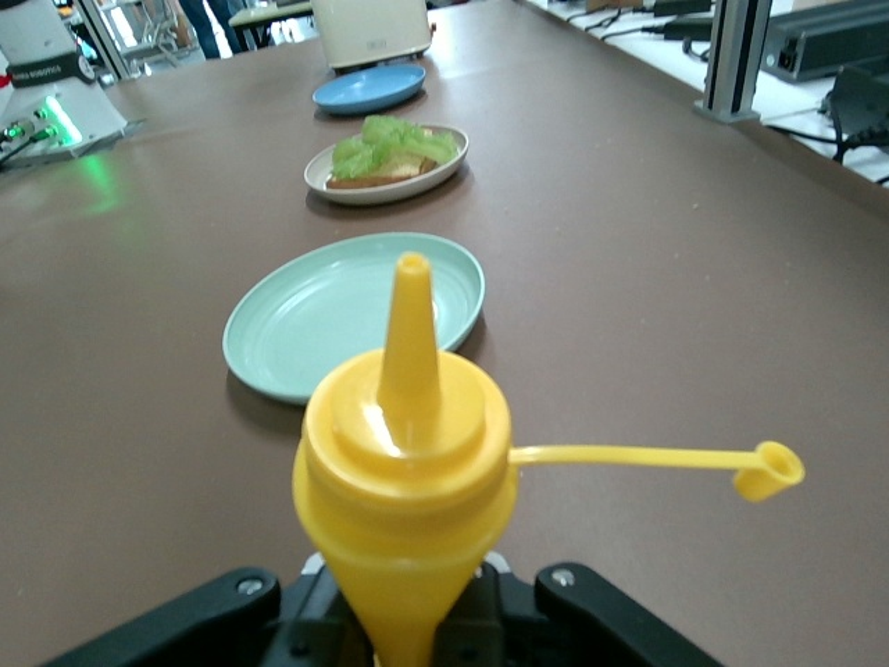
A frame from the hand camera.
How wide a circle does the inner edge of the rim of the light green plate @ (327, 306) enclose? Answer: 0.184 m
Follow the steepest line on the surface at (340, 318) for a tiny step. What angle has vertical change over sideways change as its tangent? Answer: 1 deg
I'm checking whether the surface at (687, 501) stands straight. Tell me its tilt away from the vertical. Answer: 90 deg
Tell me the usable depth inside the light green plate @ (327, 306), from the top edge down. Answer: 0.022 m
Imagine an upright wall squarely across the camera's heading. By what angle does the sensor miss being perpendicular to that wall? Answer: 52 deg
